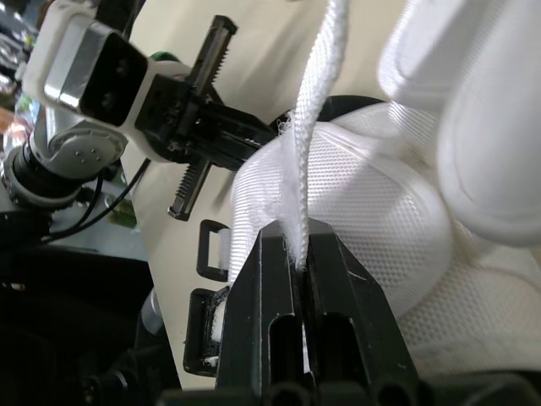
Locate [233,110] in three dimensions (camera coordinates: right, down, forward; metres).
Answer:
(-0.022, -0.057, 0.195)

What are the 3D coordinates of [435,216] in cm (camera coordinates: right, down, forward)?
(4.7, 0.3, 9.3)

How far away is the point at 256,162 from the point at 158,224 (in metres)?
0.176

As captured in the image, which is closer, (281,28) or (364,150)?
(364,150)

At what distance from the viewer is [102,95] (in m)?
0.159

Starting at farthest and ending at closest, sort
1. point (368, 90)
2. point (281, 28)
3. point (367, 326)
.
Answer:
point (281, 28), point (368, 90), point (367, 326)

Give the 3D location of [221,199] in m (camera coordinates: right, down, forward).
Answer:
(-0.035, -0.005, 0.228)

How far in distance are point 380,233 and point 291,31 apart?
0.644 ft

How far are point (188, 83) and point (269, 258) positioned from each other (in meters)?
0.155

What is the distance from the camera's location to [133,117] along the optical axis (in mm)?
185

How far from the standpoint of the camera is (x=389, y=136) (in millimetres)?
133

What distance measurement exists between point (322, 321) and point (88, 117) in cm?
15.5

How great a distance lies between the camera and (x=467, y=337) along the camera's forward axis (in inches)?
3.29

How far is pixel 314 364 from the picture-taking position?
6.3cm

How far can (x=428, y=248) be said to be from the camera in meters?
0.091

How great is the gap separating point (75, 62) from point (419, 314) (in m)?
0.169

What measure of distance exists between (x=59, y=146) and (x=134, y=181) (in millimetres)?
104

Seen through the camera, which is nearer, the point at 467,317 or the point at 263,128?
the point at 467,317

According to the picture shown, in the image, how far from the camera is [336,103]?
17.2 centimetres

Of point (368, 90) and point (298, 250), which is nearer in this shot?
point (298, 250)

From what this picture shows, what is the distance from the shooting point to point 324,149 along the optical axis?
0.438ft

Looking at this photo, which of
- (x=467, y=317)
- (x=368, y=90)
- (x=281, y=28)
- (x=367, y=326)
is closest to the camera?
(x=367, y=326)

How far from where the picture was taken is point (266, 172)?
0.422 feet
